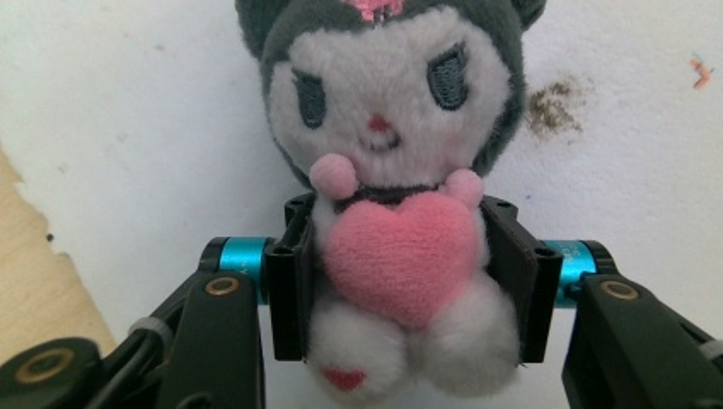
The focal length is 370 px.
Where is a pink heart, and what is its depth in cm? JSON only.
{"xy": [403, 261], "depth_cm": 6.4}
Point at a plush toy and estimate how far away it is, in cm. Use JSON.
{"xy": [393, 77], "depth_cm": 5.9}
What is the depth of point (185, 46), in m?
0.149
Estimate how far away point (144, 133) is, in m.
0.144
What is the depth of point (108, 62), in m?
0.150
